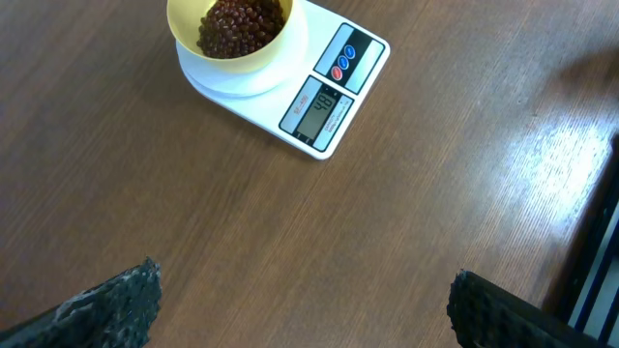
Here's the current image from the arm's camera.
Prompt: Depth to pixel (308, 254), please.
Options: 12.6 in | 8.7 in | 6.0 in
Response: 12.6 in

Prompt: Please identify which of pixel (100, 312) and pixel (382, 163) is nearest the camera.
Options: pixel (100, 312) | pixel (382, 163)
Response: pixel (100, 312)

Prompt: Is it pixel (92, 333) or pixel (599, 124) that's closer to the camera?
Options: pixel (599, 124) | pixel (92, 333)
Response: pixel (92, 333)

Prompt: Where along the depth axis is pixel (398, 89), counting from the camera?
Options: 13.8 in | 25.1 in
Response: 13.8 in

